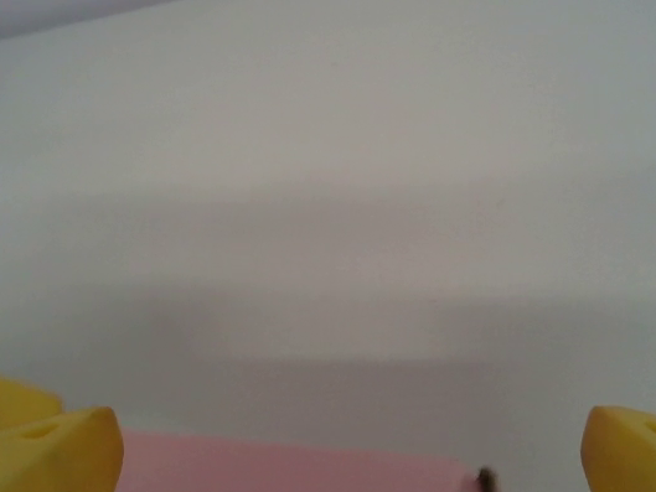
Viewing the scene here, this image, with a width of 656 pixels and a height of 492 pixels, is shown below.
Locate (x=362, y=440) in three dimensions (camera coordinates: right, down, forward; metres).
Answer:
(0.017, 0.094, 0.234)

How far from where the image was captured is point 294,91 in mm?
405

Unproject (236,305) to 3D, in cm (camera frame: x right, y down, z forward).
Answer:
(-5.6, 3.7, 30.2)

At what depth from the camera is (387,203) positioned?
0.31m

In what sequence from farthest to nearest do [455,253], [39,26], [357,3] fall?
[39,26] > [357,3] > [455,253]

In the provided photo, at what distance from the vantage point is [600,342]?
224 millimetres

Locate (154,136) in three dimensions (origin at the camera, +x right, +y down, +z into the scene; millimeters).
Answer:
(-150, -95, 427)

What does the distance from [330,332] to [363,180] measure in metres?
0.11

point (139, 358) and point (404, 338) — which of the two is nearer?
point (404, 338)

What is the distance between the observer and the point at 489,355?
238 mm

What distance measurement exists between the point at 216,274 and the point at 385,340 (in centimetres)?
12.4

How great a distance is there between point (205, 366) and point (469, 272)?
0.526 ft

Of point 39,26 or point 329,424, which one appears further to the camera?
point 39,26

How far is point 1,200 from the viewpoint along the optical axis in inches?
17.39

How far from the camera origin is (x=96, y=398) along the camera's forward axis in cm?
29.4

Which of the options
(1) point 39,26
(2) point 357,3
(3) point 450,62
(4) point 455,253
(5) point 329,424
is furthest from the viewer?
(1) point 39,26

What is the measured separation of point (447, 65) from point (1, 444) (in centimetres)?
36.4

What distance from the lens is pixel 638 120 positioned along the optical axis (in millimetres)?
287

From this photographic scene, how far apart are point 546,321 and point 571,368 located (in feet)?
0.09

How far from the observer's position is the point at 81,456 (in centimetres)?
8.3

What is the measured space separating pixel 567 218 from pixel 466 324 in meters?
0.09

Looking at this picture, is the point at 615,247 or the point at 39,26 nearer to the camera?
the point at 615,247

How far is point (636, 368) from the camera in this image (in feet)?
0.70
